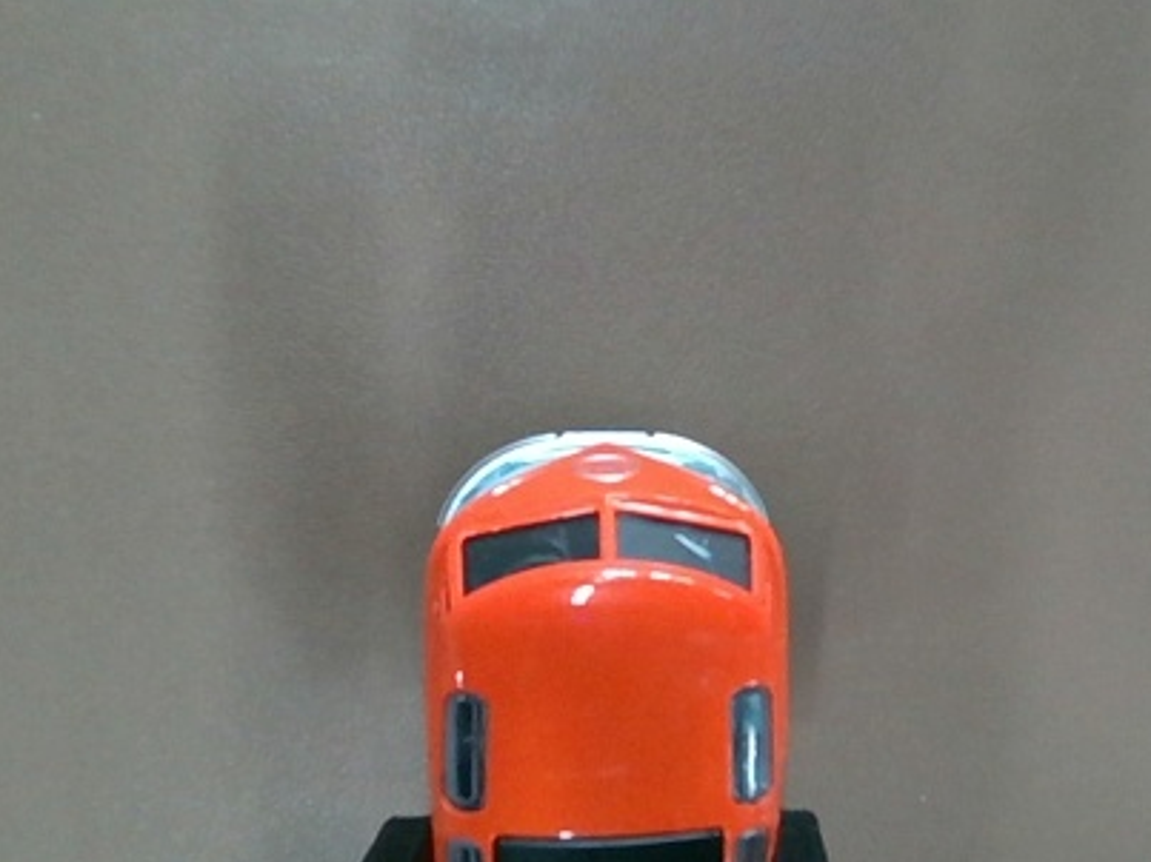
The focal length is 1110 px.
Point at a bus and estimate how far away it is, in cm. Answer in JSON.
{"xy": [609, 592], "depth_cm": 12.7}
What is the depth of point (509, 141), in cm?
17.1
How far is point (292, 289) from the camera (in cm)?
17.0
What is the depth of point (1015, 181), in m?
0.180
